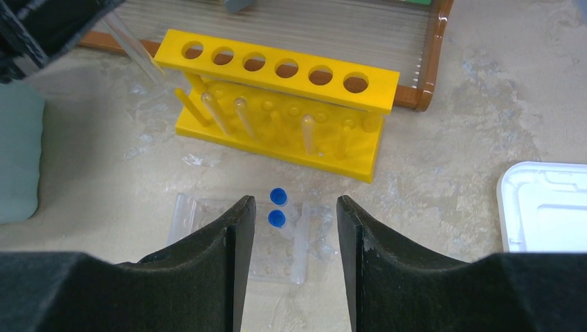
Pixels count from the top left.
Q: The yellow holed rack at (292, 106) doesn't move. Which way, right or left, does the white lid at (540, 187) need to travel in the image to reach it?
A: left
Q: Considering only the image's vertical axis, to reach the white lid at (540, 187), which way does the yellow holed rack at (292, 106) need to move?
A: down
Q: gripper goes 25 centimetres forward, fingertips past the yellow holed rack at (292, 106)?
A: yes
